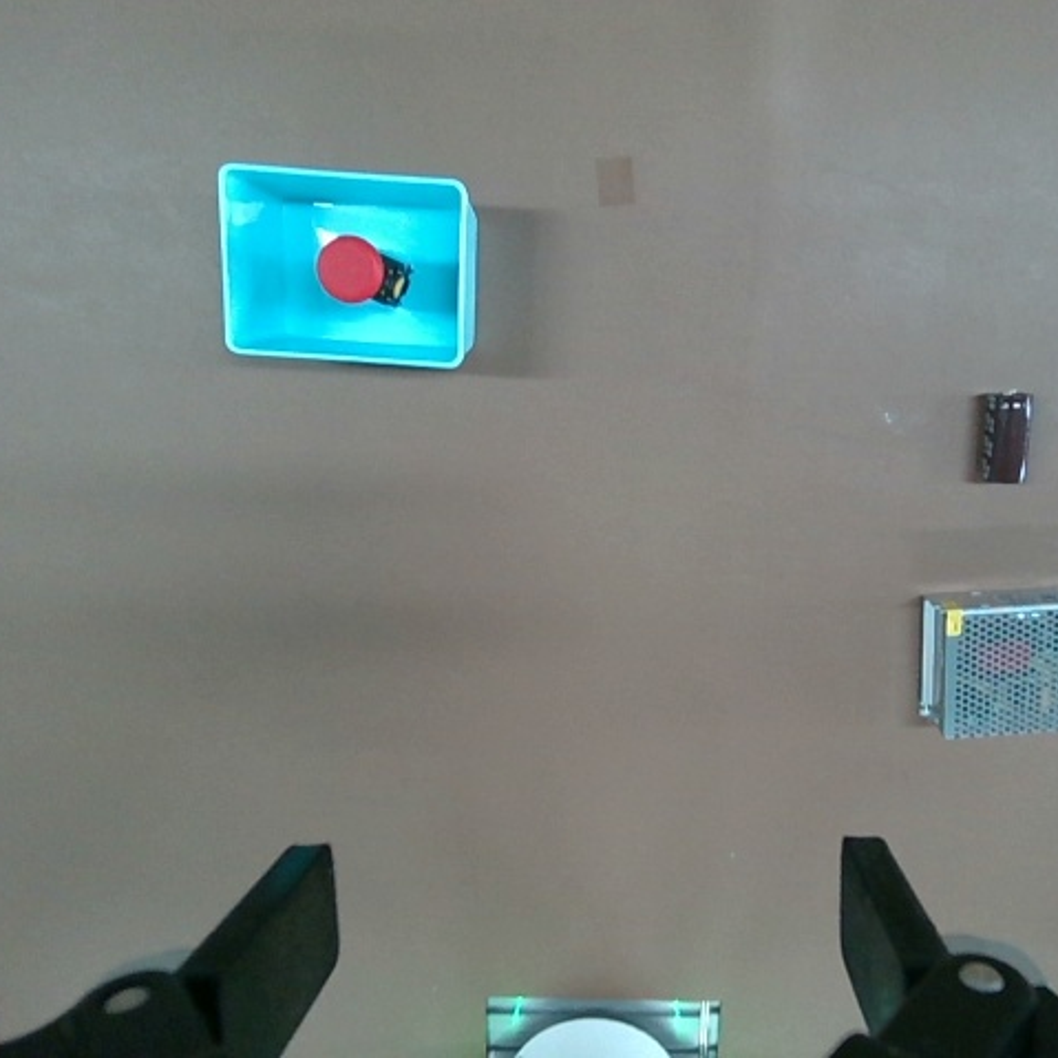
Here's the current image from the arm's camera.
Would the robot find the red button narrow enough for its fingers, which open to 8cm? Reply YES or NO. Answer: YES
Hey, how would you shift the cyan plastic bin near (279, 213) so it ends up where the red button near (347, 263) is? Use the camera's left/right, up/down and forward/back. Give it in cm. Answer: Right by 6.6cm; down by 5.3cm; back by 6.0cm
